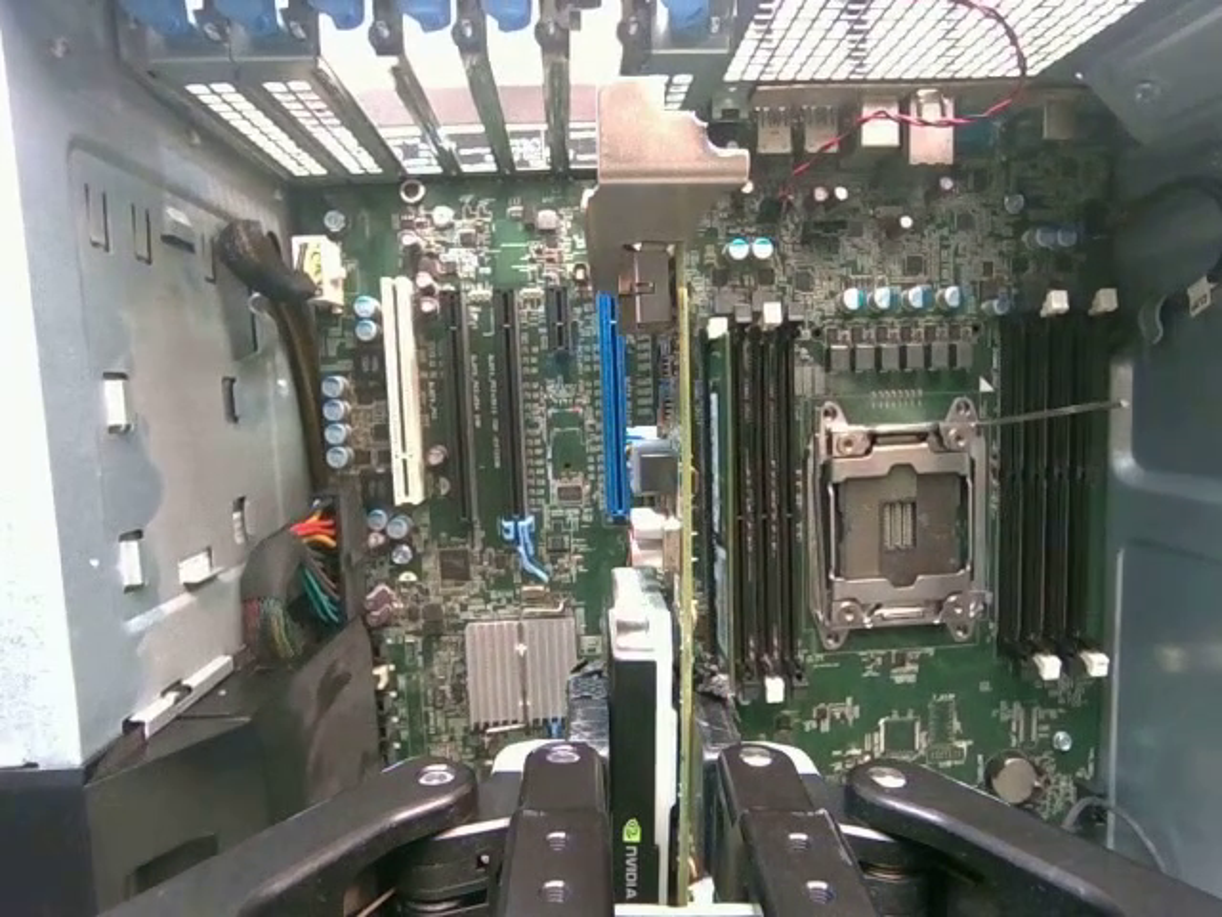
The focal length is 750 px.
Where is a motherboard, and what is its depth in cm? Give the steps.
Location: (898, 533)
Edge pixels: (331, 466), (1100, 466)
Size in pixels = 1100 - 331 = 769 px
True size ≈ 31.3 cm
Distance from the camera = focal length · true size / size in pixels = 750 · 31.3 / 769 = 30.5 cm
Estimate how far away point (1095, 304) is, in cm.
29.2
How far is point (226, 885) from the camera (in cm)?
7.5
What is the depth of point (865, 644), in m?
0.32
